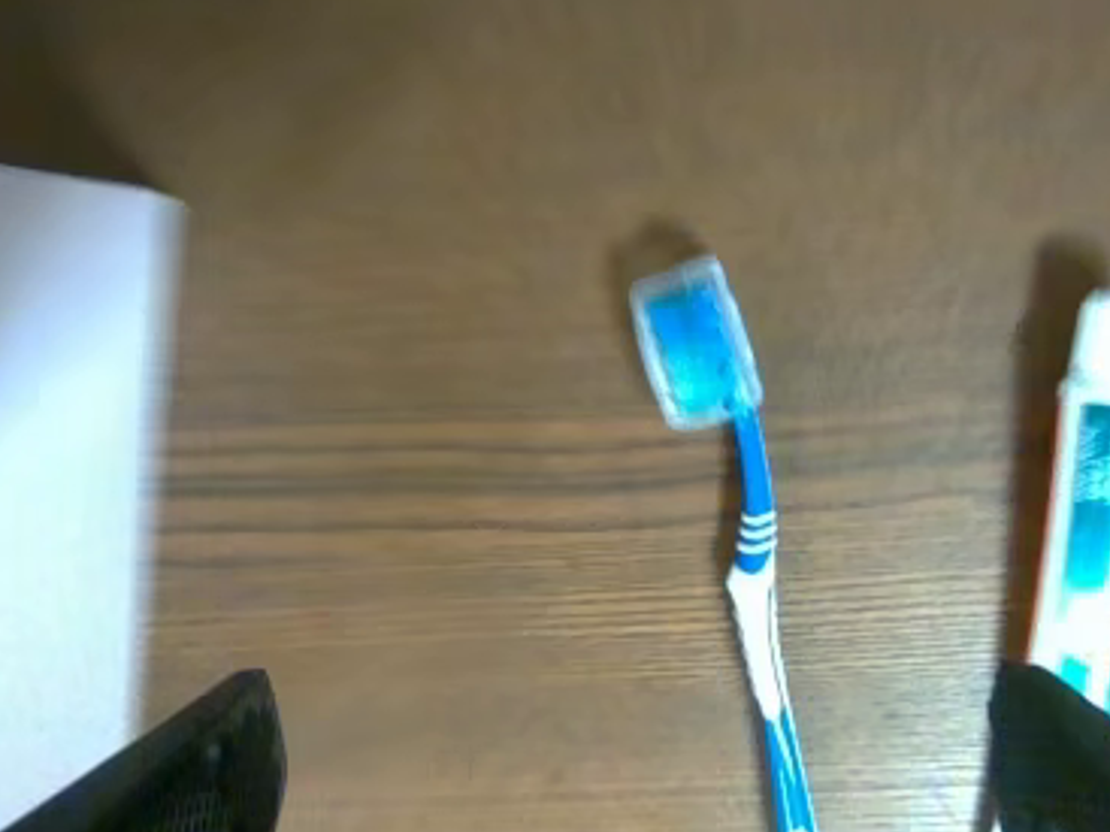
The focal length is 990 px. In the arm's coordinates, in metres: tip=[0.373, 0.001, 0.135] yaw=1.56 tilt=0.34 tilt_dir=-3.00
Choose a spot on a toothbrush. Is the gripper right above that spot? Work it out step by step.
Toothbrush: at (697, 352)
Where the gripper would land: (646, 450)
Gap right in the image: about 0.012 m
Gap up in the image: about 0.025 m
Image right, in the arm's axes = (cos(yaw), sin(yaw)) = (cos(1.56), sin(1.56)) = (0.011, 1.000)
Image up, in the arm's axes = (-sin(yaw), cos(yaw)) = (-1.000, 0.011)
Move = gap right * image right + gap up * image up = 0.012 * (0.011, 1.000) + 0.025 * (-1.000, 0.011) = (-0.025, 0.012) m
Target = tip + move = (0.373, 0.001) + (-0.025, 0.012) = (0.348, 0.013) m
Length of the move = sqrt((-0.025)^2 + 0.012^2) = 0.028 m
Lined up (within 0.02 m)? 0.028 >= 0.02, so no
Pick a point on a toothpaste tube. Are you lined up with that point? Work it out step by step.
Toothpaste tube: at (1087, 624)
Where the gripper would land: (646, 450)
Gap right in the image: about 0.100 m
Gap up in the image: about -0.035 m
Image right, in the arm's axes = (cos(yaw), sin(yaw)) = (cos(1.56), sin(1.56)) = (0.011, 1.000)
Image up, in the arm's axes = (-sin(yaw), cos(yaw)) = (-1.000, 0.011)
Move = gap right * image right + gap up * image up = 0.100 * (0.011, 1.000) + (-0.035) * (-1.000, 0.011) = (0.036, 0.100) m
Target = tip + move = (0.373, 0.001) + (0.036, 0.100) = (0.409, 0.101) m
Length of the move = sqrt(0.036^2 + 0.100^2) = 0.106 m
Lined up (within 0.02 m)? 0.106 >= 0.02, so no
